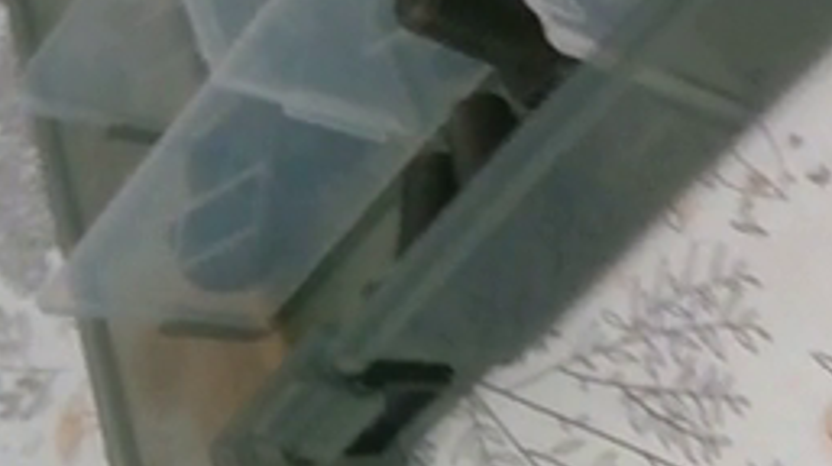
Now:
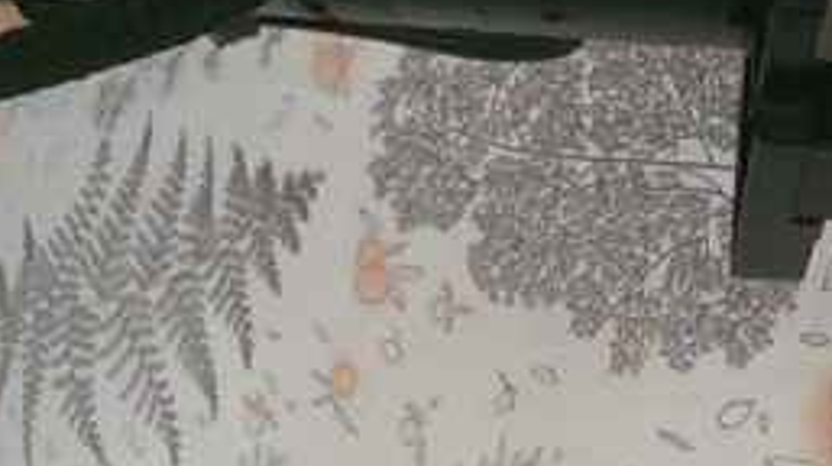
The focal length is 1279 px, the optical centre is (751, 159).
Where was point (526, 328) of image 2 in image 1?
out of view
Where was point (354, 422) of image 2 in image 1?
out of view
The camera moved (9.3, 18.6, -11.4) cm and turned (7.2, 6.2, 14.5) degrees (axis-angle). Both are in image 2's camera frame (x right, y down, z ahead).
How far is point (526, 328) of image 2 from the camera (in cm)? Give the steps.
In image 1: out of view, so can't triangulate
Depth by eye ≈ 27.7 cm
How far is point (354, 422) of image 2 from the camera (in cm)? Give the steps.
In image 1: out of view, so can't triangulate
Depth by eye ≈ 30.2 cm
